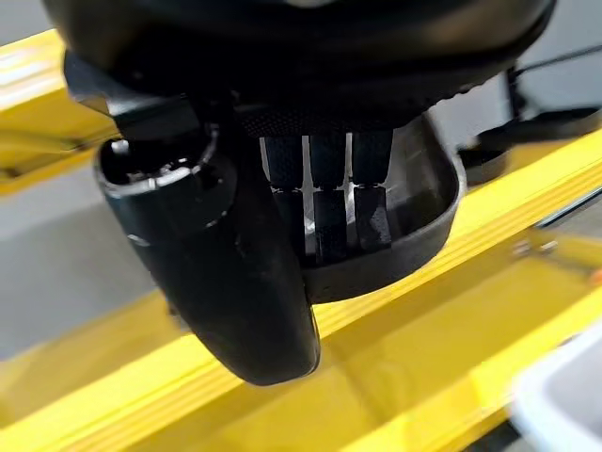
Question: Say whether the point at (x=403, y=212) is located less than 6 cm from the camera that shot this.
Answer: No

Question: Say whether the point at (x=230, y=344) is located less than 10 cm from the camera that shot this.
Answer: Yes

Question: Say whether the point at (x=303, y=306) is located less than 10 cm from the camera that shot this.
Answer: Yes

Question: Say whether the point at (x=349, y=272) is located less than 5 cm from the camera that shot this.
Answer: No

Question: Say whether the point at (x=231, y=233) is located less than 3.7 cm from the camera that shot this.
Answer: No

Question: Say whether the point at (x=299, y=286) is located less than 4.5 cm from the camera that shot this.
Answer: No

